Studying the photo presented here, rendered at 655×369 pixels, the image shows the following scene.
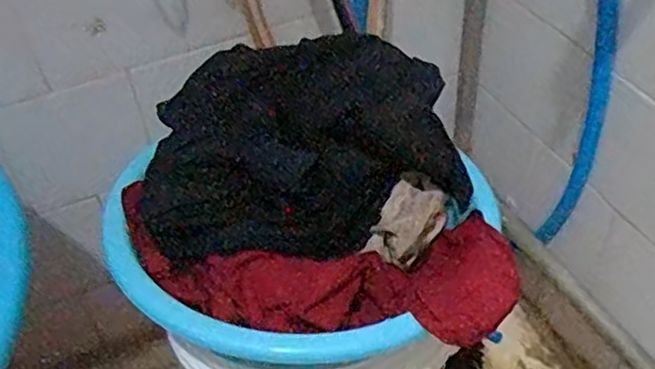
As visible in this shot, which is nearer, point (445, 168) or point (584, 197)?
point (445, 168)

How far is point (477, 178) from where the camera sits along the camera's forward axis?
61.9cm

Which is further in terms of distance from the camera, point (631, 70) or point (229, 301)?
point (631, 70)

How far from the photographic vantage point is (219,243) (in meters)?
0.587

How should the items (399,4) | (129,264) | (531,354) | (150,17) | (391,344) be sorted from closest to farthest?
(391,344) → (129,264) → (150,17) → (399,4) → (531,354)

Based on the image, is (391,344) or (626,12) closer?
(391,344)

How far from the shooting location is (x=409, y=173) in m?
0.638

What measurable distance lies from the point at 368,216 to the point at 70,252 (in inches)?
16.09

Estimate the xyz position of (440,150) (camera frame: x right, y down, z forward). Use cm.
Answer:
(10.6, -3.2, 63.5)

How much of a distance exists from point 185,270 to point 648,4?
1.510 ft

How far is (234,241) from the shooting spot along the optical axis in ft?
1.938

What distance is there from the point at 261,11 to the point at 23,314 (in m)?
0.469

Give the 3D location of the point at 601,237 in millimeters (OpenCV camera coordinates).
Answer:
(308, 60, 764)

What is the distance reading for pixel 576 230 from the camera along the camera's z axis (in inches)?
31.65

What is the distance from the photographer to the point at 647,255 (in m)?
0.714

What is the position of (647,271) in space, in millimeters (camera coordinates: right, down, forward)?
(338, 92, 718)

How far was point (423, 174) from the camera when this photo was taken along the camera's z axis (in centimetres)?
63.7

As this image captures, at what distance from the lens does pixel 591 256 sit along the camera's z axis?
0.790 m

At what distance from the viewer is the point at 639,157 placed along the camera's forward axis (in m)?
0.672

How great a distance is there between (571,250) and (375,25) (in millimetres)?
355

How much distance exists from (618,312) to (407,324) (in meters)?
0.380

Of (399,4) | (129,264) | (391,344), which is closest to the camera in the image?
(391,344)

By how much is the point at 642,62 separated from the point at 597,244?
238 mm
